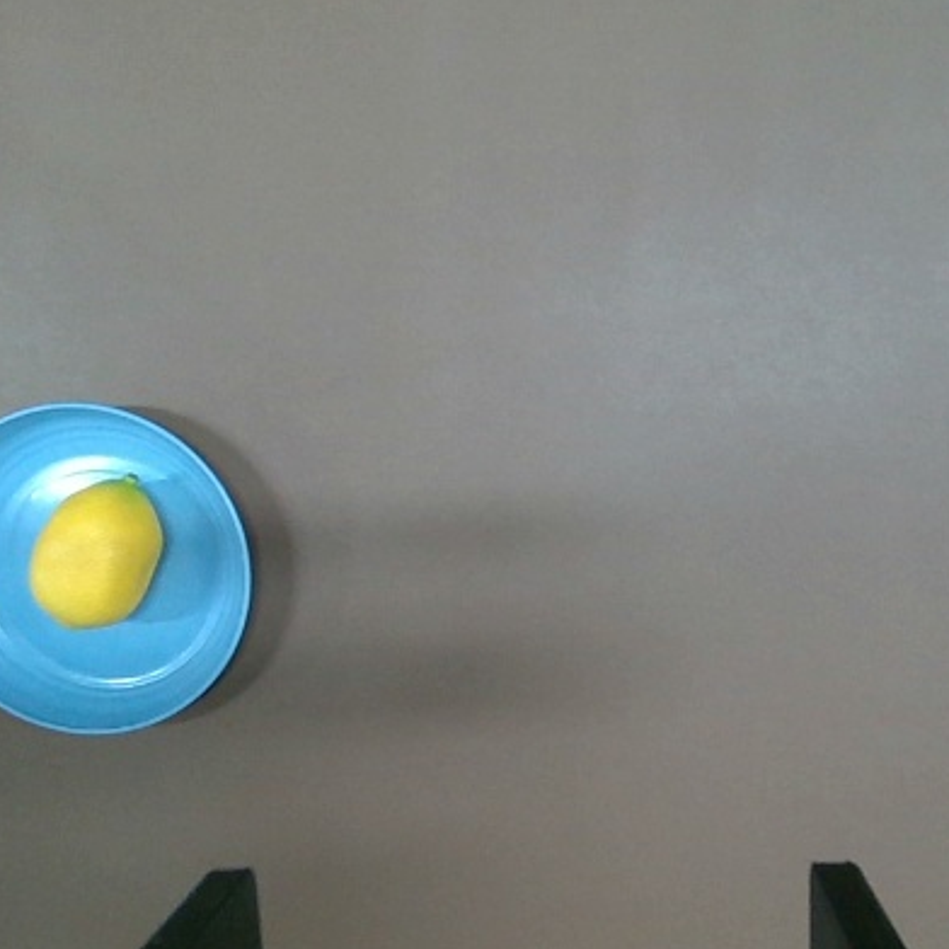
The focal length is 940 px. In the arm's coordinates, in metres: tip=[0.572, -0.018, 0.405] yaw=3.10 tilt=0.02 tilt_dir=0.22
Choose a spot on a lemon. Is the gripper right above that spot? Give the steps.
Lemon: pixel (95, 553)
Going straight down, the gripper lands at: (589, 553)
Offset right in the picture ≈ -0.268 m
Offset up in the picture ≈ 0.011 m
Picture right, in the arm's axes = (cos(yaw), sin(yaw)) = (cos(3.10), sin(3.10)) = (-0.999, 0.042)
Picture up, in the arm's axes = (-sin(yaw), cos(yaw)) = (-0.042, -0.999)
Move = offset right × picture right + offset up × picture up = -0.268 × (-0.999, 0.042) + 0.011 × (-0.042, -0.999) = (0.267, -0.022) m
New position = tip + move = (0.572, -0.018) + (0.267, -0.022) = (0.839, -0.040) m
Distance to move = √(0.267² + (-0.022)²) = 0.268 m
Lined up (within 0.02 m)? 0.268 ≥ 0.02, so no
